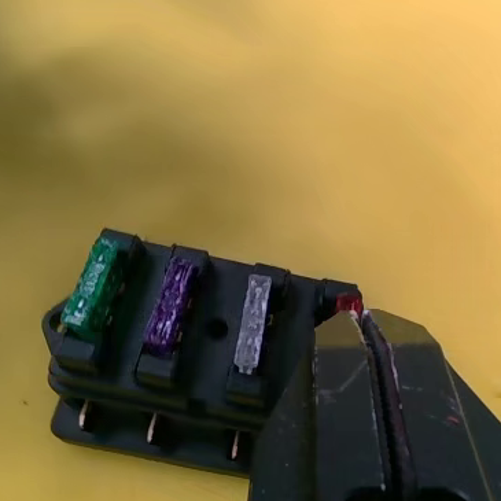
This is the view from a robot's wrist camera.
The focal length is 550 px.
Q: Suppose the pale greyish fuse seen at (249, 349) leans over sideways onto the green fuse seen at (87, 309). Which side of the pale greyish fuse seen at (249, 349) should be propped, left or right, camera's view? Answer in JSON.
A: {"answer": "left"}
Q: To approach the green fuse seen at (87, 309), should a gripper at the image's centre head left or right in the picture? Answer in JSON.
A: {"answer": "left"}
